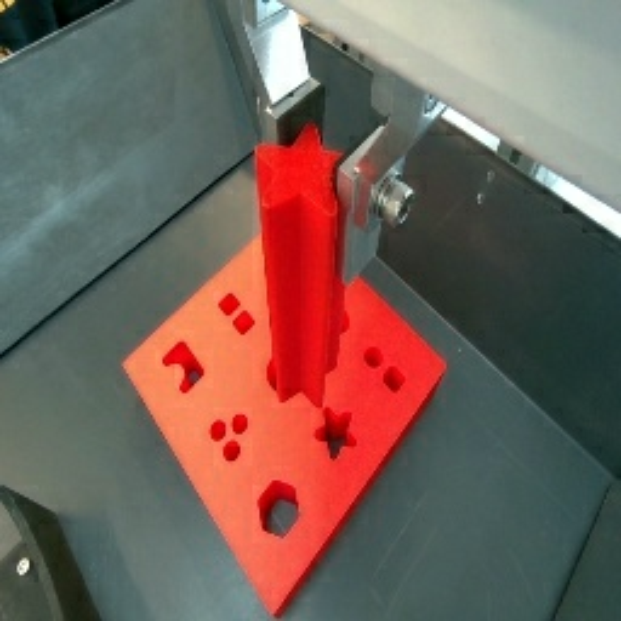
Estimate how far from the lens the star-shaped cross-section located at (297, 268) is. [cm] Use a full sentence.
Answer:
The star-shaped cross-section located at (297, 268) has a depth from the camera of 13.6cm.
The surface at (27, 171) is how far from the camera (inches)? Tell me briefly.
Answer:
The surface at (27, 171) lies at roughly 16.5in from the camera.
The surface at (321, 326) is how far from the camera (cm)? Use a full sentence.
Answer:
From the viewpoint of this photo, the surface at (321, 326) is 14.6cm away.
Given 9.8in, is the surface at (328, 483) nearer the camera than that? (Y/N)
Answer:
N
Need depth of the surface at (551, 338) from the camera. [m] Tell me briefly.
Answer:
From the lens, the surface at (551, 338) is about 0.354m away.
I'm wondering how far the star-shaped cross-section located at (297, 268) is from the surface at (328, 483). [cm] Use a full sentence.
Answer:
The segment joining the surface at (328, 483) and the star-shaped cross-section located at (297, 268) has a length of 22.4cm.
